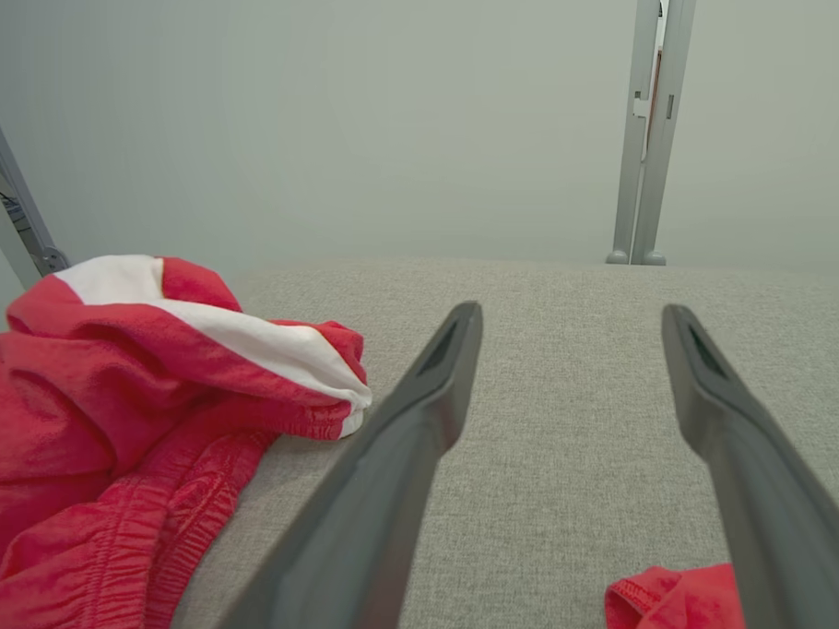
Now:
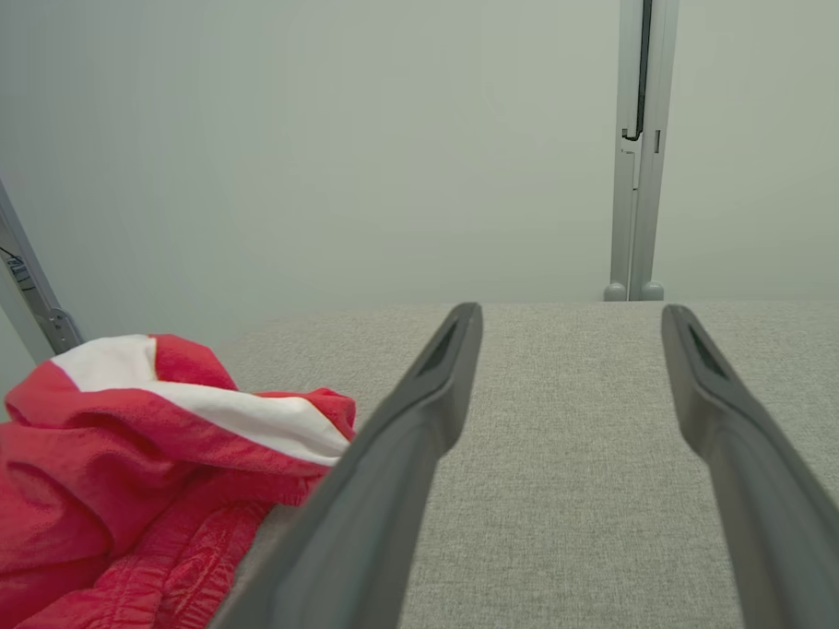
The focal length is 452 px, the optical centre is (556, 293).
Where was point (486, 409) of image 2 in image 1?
[491, 356]
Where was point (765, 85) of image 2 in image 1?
[784, 54]
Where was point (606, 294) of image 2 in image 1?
[608, 260]
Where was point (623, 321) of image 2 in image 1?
[629, 282]
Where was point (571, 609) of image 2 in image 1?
[574, 544]
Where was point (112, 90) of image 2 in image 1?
[110, 23]
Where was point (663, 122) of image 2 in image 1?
[677, 88]
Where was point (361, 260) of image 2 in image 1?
[363, 213]
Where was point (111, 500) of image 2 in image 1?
[116, 415]
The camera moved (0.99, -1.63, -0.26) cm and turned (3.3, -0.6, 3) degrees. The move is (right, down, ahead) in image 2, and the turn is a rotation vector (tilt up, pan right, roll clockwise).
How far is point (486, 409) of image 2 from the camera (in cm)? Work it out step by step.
Same point in image 1: (491, 356)
Lens distortion: small
With the camera's turn undone = (491, 356) rotated by (-3.3, 0.6, -3) degrees = (499, 386)
Parallax in y = 386 - 409 = -23 px
Pixels from centre = 386 - 293 = 93 px
Depth = (focal length * move down - pixels from centre * move ahead) / parallax = (452 * (-1.63) - 93 * (-0.26)) / (-23) = (-736.76 - (-24.18)) / (-23) = -712.58 / (-23) = 31.0 cm
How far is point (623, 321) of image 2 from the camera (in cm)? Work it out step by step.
Same point in image 1: (629, 282)
Lens distortion: small
With the camera's turn undone = (629, 282) rotated by (-3.3, 0.6, -3) degrees = (634, 304)
Parallax in y = 304 - 321 = -17 px
Pixels from centre = 304 - 293 = 11 px
Depth = (focal length * move down - pixels from centre * move ahead) / parallax = (452 * (-1.63) - 11 * (-0.26)) / (-17) = (-736.76 - (-2.86)) / (-17) = -733.9 / (-17) = 43.2 cm
